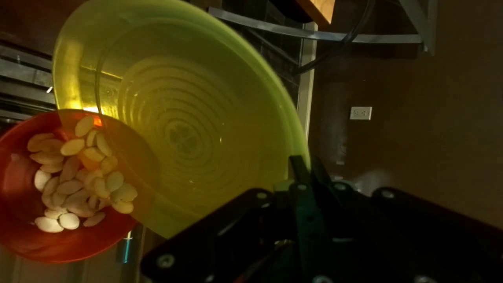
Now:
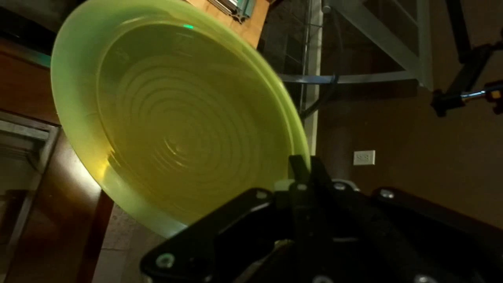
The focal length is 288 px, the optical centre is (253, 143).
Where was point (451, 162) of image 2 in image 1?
[441, 121]
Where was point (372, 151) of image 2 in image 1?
[369, 108]
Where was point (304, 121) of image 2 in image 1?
[301, 76]
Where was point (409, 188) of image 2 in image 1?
[402, 141]
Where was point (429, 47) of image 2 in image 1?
[434, 12]
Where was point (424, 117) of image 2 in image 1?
[421, 79]
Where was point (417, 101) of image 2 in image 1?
[415, 63]
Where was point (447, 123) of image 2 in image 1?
[441, 85]
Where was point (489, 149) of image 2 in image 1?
[475, 111]
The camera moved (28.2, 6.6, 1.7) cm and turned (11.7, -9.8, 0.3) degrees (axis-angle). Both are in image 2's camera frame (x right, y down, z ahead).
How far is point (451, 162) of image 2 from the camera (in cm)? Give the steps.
Same point in image 1: (441, 121)
Lens distortion: small
Corrected for the turn = (441, 121) rotated by (-11.7, 9.8, -0.3) degrees = (522, 180)
Parallax in x = 522 - 451 = 71 px
Pixels from centre = 522 - 253 = 269 px
Depth = (focal length * move right - pixels from centre * move ahead) / parallax = (288 * 28.2 - 269 * 1.7) / 71 = (8121.6 - 457.3) / 71 = 7664.3 / 71 = 107.9 cm
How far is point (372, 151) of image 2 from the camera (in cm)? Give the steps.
Same point in image 1: (369, 108)
Lens distortion: small
Corrected for the turn = (369, 108) rotated by (-11.7, 9.8, -0.3) degrees = (431, 166)
Parallax in x = 431 - 372 = 59 px
Pixels from centre = 431 - 253 = 178 px
Depth = (focal length * move right - pixels from centre * move ahead) / parallax = (288 * 28.2 - 178 * 1.7) / 59 = (8121.6 - 302.6) / 59 = 7819 / 59 = 132.5 cm
